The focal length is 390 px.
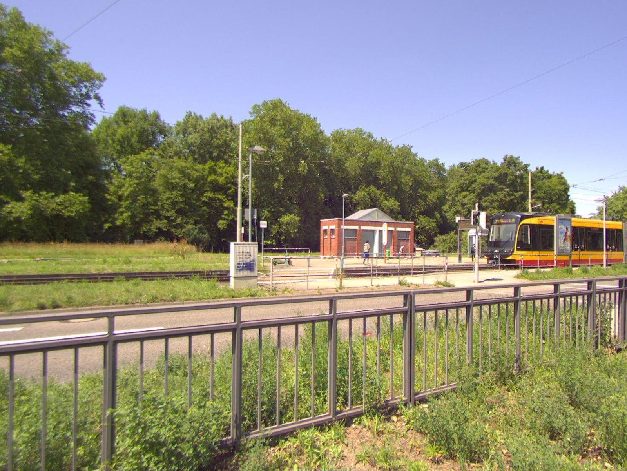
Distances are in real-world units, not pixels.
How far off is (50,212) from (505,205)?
2377 inches

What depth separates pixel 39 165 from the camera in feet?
131

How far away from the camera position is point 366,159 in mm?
69978

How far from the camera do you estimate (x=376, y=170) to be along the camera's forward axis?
2757 inches

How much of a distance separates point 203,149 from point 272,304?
52596 millimetres

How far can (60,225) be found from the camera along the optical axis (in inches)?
1545

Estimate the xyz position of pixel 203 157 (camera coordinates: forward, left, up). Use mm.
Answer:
(61412, 17110, 11747)

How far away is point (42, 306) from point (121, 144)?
64386mm

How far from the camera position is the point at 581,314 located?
181 inches

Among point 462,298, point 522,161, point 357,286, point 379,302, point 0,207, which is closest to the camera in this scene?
point 379,302

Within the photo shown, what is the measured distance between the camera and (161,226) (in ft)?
152

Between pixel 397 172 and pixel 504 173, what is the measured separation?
1846 cm

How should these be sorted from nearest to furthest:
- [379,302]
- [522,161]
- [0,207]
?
[379,302]
[0,207]
[522,161]

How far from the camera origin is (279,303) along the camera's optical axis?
33.2 ft

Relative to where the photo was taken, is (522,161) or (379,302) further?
(522,161)

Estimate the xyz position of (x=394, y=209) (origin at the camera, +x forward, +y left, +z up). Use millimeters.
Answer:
(71257, -15027, 4603)

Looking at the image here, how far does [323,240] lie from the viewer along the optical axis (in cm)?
3443

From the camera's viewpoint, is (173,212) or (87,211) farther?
(173,212)

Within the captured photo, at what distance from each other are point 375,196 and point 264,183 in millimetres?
24984

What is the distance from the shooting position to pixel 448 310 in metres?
8.45

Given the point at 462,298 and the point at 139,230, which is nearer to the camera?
the point at 462,298

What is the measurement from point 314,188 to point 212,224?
1621 cm

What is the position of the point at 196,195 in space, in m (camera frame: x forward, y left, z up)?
(59.63, 17.65, 5.78)
